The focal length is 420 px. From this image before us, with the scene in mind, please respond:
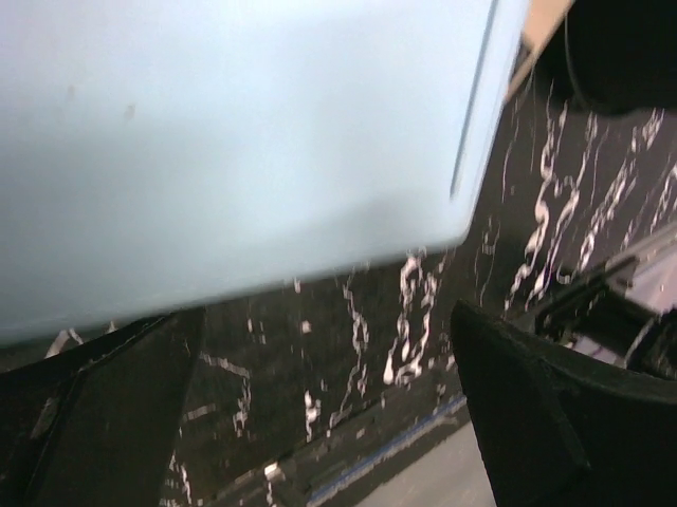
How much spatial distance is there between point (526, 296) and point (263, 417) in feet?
0.843

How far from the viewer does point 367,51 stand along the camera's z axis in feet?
0.239

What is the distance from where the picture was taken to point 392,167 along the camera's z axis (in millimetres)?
89

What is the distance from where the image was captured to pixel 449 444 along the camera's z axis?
42.4 cm

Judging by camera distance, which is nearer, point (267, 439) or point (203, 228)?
point (203, 228)

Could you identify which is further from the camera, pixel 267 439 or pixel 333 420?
pixel 333 420

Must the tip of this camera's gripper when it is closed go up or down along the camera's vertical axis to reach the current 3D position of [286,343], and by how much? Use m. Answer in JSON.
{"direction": "down", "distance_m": 0.027}

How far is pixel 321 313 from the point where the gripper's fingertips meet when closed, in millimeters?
76

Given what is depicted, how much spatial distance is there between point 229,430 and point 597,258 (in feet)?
1.321

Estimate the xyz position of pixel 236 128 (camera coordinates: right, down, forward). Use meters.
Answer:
(-0.015, -0.021, 0.067)

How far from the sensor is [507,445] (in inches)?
3.97

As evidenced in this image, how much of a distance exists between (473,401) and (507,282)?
0.766 feet

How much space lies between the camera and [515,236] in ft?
1.013

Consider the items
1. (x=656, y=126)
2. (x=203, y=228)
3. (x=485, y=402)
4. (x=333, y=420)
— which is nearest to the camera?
(x=203, y=228)

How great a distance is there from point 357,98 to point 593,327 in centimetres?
47.7

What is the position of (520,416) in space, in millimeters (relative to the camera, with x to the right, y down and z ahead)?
(43, 37, 94)

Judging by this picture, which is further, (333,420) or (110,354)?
(333,420)

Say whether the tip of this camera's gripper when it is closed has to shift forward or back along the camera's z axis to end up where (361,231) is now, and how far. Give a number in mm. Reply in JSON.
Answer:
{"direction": "back", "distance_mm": 57}

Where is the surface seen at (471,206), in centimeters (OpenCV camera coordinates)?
(3.8, -1.4, 11.3)

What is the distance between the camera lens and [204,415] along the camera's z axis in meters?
0.208

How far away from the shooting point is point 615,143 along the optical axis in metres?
0.335

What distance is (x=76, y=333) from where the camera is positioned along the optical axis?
15.2 centimetres

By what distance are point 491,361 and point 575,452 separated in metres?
0.039

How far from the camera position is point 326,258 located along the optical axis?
90mm

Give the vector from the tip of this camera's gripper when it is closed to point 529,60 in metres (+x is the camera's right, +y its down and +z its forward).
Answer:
(0.082, -0.098, 0.016)

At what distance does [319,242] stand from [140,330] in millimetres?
56

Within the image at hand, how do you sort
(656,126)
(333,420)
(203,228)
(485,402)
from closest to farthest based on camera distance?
(203,228)
(485,402)
(333,420)
(656,126)
